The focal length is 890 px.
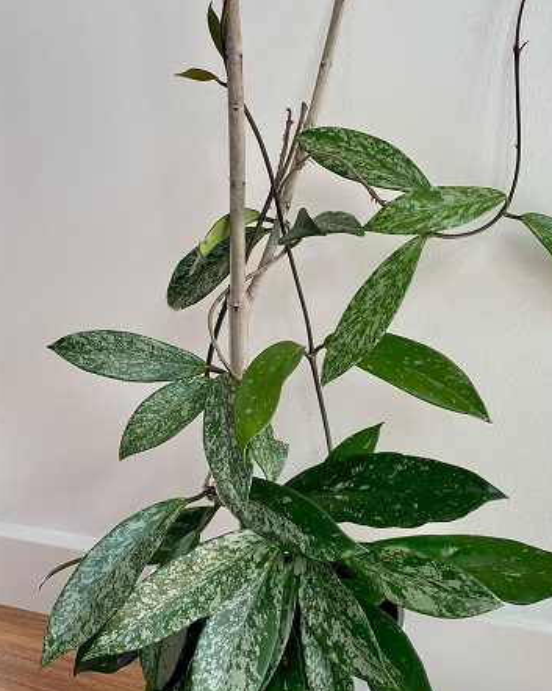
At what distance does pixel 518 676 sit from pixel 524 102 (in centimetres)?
68

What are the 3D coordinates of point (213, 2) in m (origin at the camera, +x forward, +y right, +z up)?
(1.00, -0.07, 0.38)

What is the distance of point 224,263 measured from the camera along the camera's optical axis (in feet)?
2.98

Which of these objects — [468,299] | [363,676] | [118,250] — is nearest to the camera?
[363,676]

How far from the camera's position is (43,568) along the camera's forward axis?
1.35 m

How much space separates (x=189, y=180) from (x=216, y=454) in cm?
46

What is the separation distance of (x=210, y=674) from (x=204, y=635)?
3cm

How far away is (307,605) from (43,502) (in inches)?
28.5

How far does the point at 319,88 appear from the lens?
917 mm

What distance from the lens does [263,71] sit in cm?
101

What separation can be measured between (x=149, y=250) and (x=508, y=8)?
20.3 inches

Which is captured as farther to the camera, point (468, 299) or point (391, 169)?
point (468, 299)

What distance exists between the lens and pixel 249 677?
68cm

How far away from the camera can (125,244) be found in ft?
3.79

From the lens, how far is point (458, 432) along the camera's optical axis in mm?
1033

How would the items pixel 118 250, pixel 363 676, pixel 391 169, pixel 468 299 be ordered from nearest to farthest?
pixel 363 676 < pixel 391 169 < pixel 468 299 < pixel 118 250

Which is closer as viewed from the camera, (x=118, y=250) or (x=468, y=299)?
(x=468, y=299)

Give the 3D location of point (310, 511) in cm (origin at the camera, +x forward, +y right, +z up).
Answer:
(68, 3, -13)

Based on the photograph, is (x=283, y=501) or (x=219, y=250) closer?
(x=283, y=501)

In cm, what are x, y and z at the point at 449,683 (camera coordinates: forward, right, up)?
(111, 22, -43)

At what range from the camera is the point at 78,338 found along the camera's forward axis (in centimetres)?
82

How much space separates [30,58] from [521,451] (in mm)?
773

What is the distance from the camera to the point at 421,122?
954 millimetres
